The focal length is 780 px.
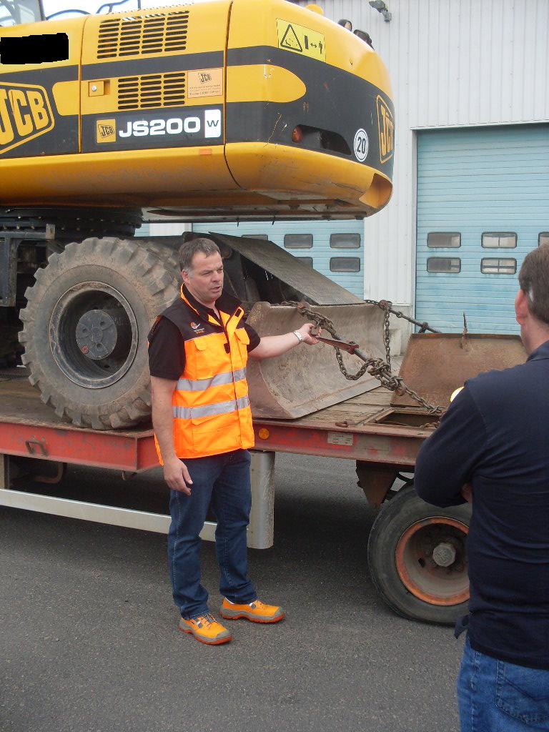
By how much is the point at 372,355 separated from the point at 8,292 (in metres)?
2.74

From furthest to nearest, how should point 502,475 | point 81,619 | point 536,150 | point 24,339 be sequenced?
point 536,150
point 24,339
point 81,619
point 502,475

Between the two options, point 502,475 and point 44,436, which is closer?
point 502,475

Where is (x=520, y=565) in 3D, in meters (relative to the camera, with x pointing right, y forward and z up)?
(0.58, 1.84, -0.47)

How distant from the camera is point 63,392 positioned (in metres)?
4.88

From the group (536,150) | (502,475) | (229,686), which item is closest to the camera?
(502,475)

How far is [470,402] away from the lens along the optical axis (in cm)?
182

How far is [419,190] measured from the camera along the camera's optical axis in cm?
1312

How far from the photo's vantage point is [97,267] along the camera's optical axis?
4.75 metres

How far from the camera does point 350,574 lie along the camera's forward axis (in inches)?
191

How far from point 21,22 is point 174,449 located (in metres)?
3.76

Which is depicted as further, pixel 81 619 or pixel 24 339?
pixel 24 339

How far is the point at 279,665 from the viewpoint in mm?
3740

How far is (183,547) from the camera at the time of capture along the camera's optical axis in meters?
3.97

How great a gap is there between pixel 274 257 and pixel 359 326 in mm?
826

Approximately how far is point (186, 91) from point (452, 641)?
3286mm

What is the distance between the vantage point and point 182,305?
3.88m

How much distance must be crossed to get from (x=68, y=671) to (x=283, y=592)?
1360mm

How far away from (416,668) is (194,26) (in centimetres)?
357

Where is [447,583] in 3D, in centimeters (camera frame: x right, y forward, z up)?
(91, 414, -115)

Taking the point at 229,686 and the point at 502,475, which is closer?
the point at 502,475

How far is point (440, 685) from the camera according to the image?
3562mm

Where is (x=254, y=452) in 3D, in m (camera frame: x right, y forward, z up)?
(-0.11, 4.34, -0.48)
